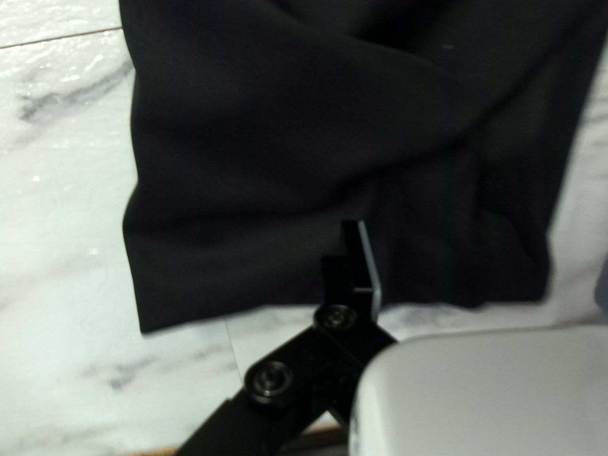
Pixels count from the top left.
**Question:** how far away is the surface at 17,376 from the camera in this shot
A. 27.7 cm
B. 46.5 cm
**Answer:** A.

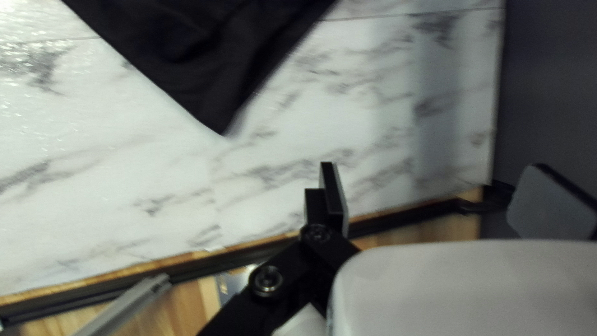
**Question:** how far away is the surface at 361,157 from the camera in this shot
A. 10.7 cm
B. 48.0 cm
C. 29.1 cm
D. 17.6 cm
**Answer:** B.

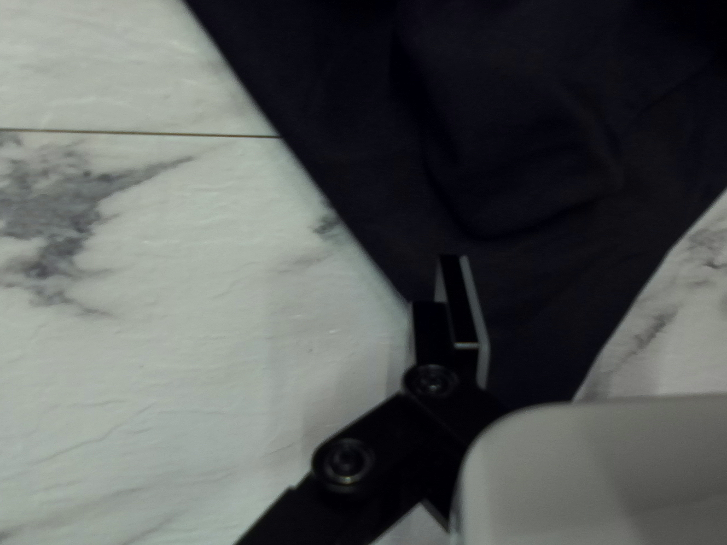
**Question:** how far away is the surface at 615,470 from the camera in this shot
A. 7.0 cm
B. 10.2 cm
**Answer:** A.

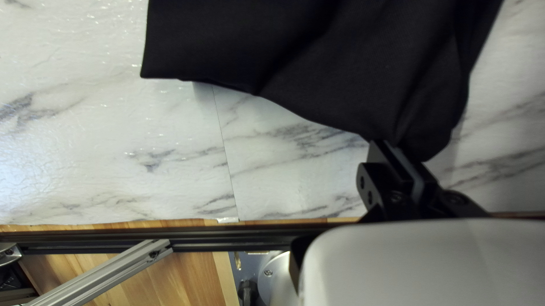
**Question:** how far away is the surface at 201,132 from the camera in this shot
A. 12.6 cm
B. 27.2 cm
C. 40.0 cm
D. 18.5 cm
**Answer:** B.

